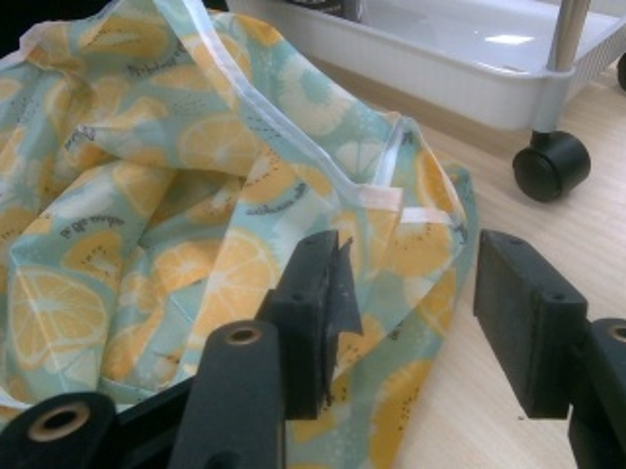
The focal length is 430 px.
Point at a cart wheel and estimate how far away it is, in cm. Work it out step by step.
Location: (552, 163)
Endpoints: (530, 144), (571, 186)
Apparent size = sqrt((571 - 530)^2 + (186 - 144)^2) = 59 px
Real size: about 3.3 cm
Depth = focal length * real size / apparent size = 430 * 3.3 / 59 = 24.1 cm
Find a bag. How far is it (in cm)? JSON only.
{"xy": [173, 151], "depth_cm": 22.8}
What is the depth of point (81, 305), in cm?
17.6
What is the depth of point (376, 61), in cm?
27.8
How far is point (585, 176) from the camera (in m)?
0.24
